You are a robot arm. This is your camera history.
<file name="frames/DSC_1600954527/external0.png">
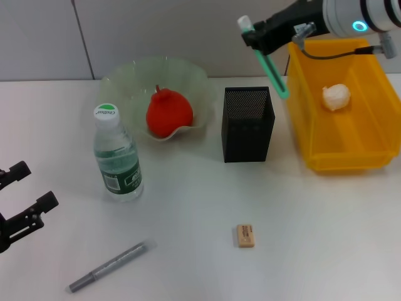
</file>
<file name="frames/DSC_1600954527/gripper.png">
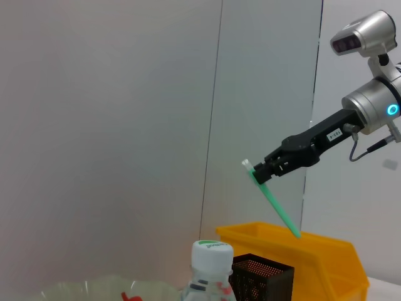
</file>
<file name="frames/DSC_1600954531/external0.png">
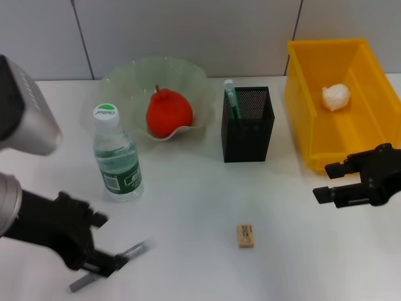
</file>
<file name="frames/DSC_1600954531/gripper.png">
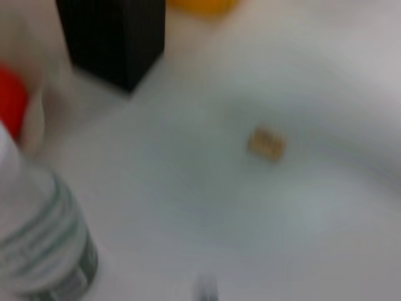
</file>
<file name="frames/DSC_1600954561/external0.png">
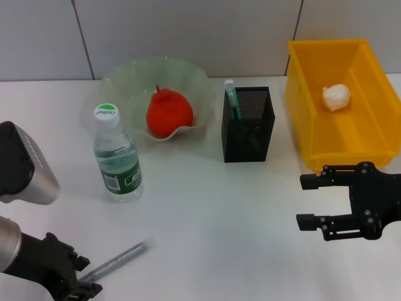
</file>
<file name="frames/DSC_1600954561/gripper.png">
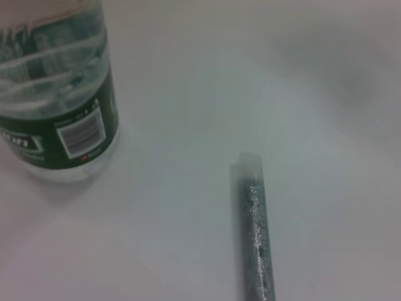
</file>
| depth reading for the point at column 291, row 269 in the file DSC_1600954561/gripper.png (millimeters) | 218 |
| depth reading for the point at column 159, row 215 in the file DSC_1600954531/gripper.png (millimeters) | 318 |
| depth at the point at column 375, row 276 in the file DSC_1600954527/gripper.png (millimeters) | 908 |
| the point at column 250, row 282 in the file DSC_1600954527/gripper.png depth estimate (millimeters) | 467 |
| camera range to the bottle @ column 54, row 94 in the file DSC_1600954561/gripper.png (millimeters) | 149 |
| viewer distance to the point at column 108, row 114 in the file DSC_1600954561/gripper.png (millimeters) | 187 |
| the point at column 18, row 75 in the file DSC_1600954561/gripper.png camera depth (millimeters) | 136 |
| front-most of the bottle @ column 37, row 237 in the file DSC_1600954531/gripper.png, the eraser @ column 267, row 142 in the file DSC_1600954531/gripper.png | bottle |
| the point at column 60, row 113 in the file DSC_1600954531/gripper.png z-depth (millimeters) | 362 |
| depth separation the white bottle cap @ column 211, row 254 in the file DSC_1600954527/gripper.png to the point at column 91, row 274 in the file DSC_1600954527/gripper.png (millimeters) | 262 |
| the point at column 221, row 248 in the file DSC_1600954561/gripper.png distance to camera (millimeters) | 219 |
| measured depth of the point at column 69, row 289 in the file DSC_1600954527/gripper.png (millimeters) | 503 |
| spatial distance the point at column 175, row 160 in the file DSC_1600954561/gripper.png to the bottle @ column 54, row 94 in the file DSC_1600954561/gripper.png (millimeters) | 104 |
